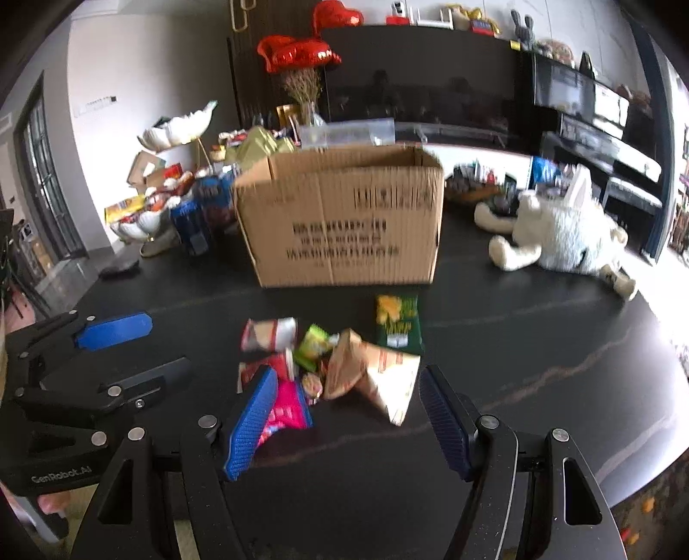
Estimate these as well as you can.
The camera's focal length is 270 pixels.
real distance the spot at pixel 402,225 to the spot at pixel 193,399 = 0.296 meters
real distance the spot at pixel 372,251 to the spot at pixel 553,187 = 0.463 meters
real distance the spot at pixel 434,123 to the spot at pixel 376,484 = 1.769 meters
